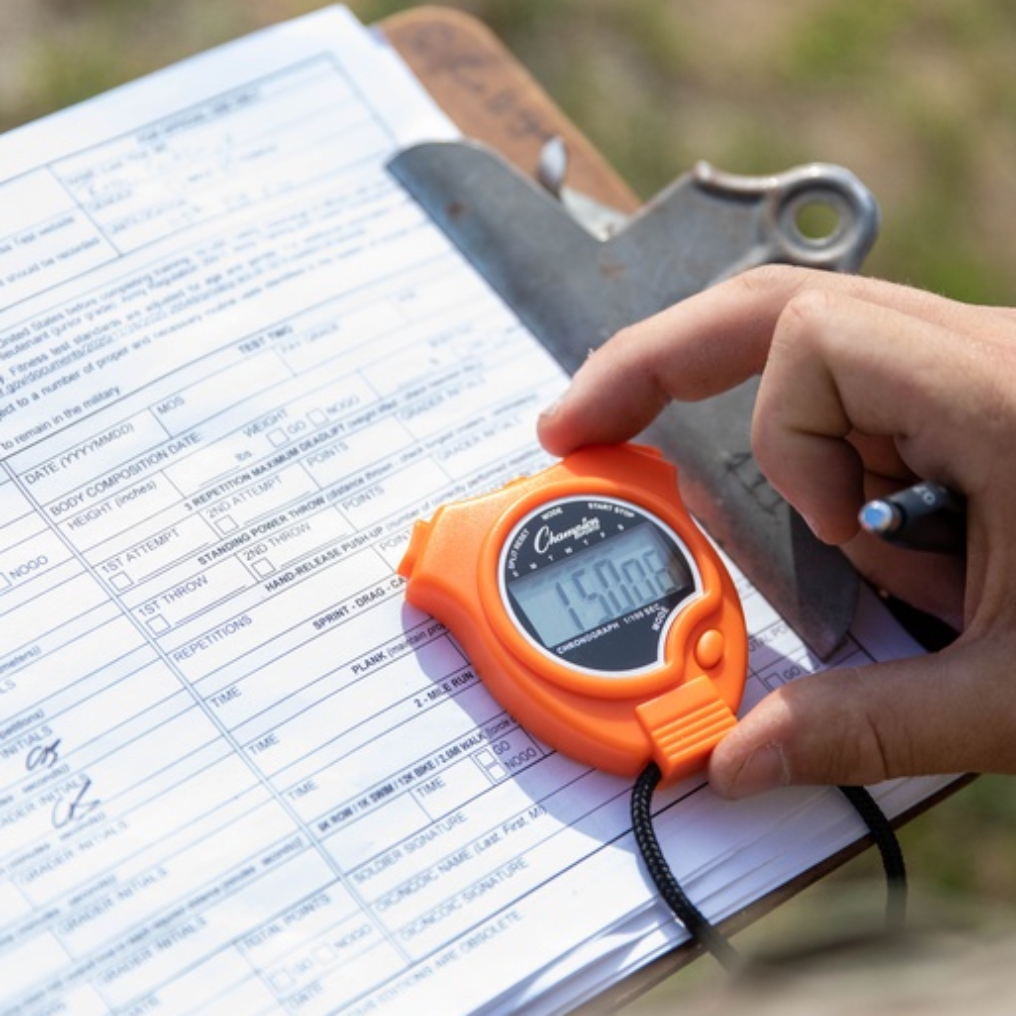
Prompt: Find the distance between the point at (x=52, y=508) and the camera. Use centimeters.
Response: 45.9

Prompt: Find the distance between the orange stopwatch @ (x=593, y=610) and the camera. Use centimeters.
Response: 45.6

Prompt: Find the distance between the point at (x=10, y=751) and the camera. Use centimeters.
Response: 42.6

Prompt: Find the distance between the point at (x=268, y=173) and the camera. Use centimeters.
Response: 51.7

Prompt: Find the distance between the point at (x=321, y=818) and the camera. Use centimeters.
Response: 42.7

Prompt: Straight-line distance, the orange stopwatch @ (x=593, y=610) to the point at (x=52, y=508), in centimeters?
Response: 11.3

